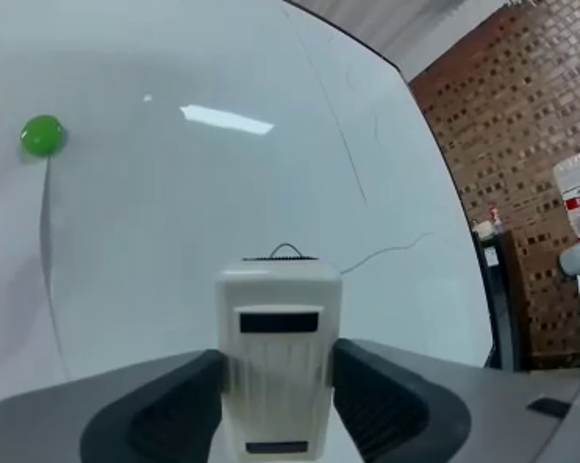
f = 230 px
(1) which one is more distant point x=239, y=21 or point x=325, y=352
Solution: When point x=239, y=21 and point x=325, y=352 are compared by camera distance, the farther is point x=239, y=21.
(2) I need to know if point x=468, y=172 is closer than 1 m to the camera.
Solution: No.
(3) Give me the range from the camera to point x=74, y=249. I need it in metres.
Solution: The distance between the lens and point x=74, y=249 is 0.116 m.
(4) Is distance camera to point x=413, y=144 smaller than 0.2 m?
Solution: No.
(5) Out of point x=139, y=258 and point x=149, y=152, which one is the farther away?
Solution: Ranking point x=139, y=258 and point x=149, y=152 by depth, the farther comes out as point x=149, y=152.
